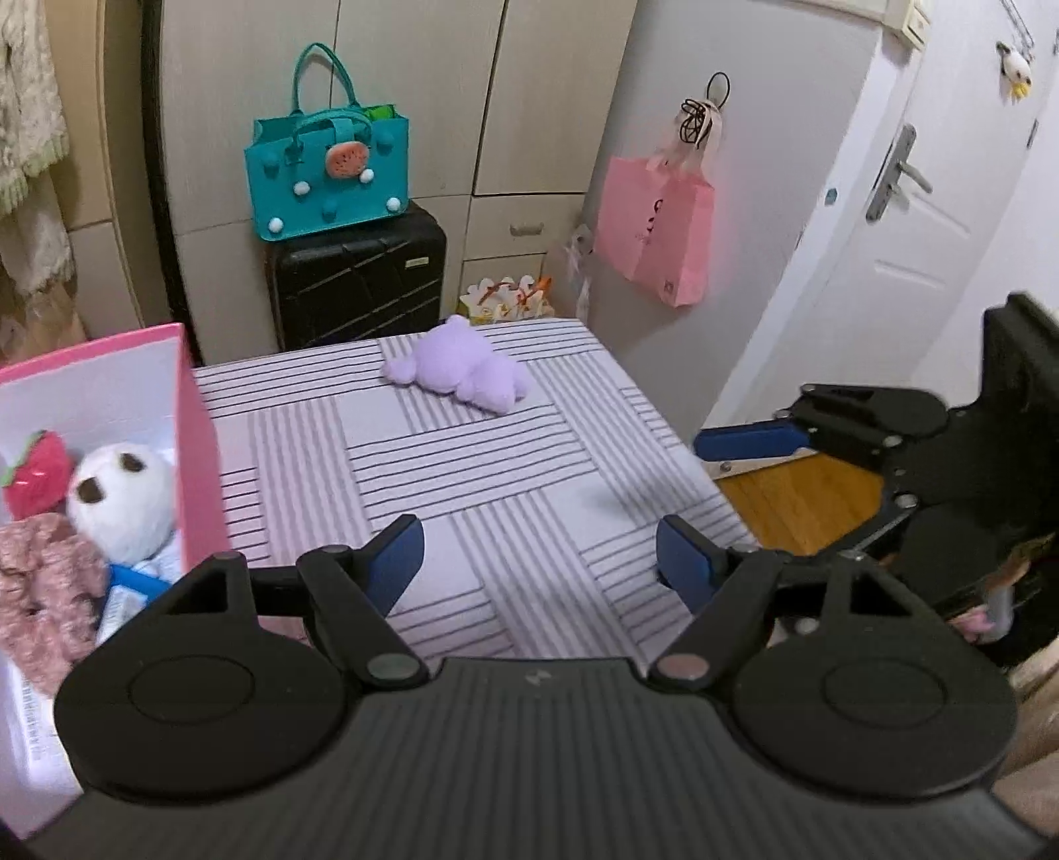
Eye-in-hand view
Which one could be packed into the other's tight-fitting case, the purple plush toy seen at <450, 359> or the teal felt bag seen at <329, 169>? the purple plush toy
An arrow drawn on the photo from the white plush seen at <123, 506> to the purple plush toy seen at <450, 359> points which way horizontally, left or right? right
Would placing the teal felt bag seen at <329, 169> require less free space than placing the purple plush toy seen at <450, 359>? no
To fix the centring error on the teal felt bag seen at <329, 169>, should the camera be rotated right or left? left
